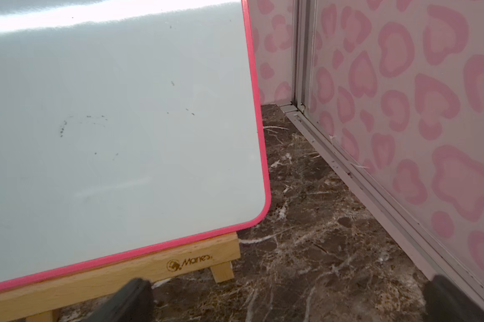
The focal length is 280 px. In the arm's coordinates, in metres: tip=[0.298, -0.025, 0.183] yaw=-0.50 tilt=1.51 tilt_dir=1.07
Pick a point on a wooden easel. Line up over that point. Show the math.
Wooden easel: pixel (35, 302)
Going straight down, the gripper lands: below the picture
Gap right in the picture ≈ -0.191 m
Gap up in the picture ≈ 0.066 m
Picture right, in the arm's axes = (cos(yaw), sin(yaw)) = (cos(-0.50), sin(-0.50)) = (0.878, -0.479)
Picture up, in the arm's axes = (-sin(yaw), cos(yaw)) = (0.479, 0.878)
Move = gap right × picture right + gap up × picture up = -0.191 × (0.878, -0.479) + 0.066 × (0.479, 0.878) = (-0.136, 0.149) m
Goal = tip + move = (0.298, -0.025) + (-0.136, 0.149) = (0.162, 0.124) m
Distance to move = √((-0.136)² + 0.149²) = 0.202 m
Lined up before moving (within 0.02 m)? 0.202 ≥ 0.02, so no
